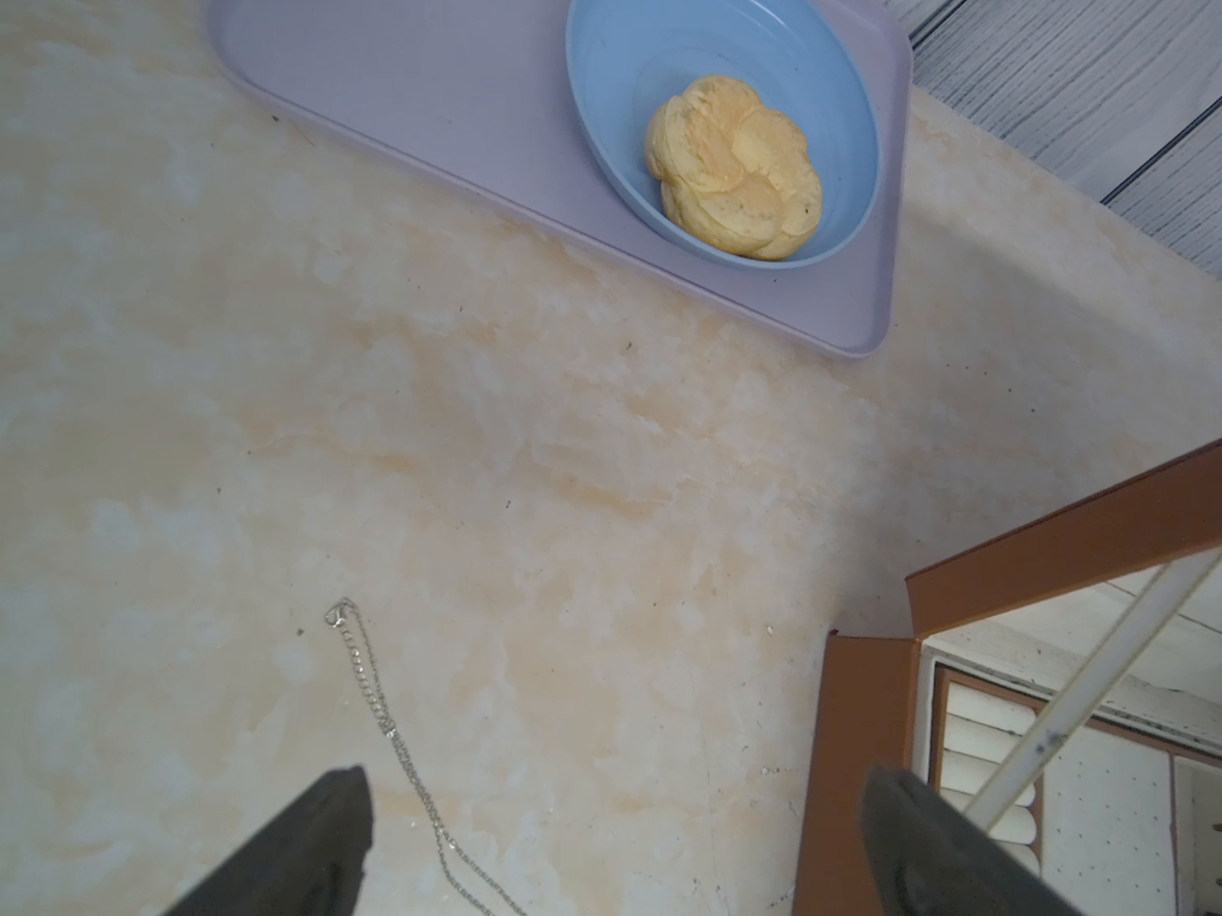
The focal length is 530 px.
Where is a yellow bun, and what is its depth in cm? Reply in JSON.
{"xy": [728, 153], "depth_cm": 27.1}
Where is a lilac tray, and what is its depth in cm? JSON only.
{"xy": [420, 67], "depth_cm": 26.7}
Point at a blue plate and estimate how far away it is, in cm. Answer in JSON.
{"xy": [654, 31], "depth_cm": 31.0}
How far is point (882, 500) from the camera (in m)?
0.314
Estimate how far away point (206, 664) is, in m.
0.201
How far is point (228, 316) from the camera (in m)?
0.224
